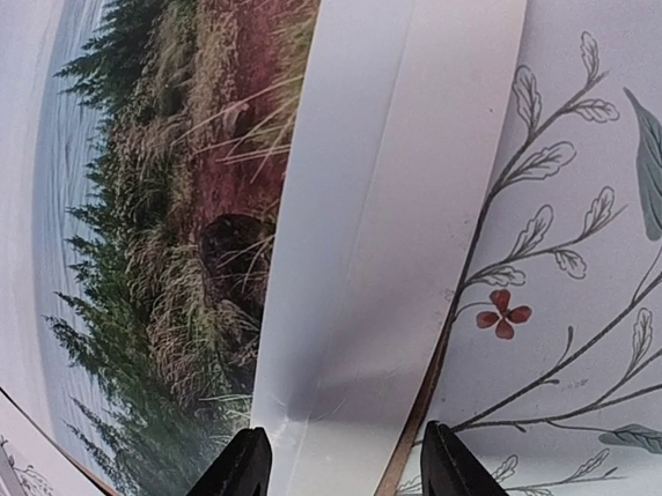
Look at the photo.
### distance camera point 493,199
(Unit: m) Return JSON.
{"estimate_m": 0.082}

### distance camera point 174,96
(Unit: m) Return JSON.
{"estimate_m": 0.105}

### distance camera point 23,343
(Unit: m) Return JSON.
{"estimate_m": 0.162}

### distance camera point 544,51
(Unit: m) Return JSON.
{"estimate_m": 0.073}

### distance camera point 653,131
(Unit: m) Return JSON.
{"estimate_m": 0.067}

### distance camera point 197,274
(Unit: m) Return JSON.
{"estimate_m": 0.111}

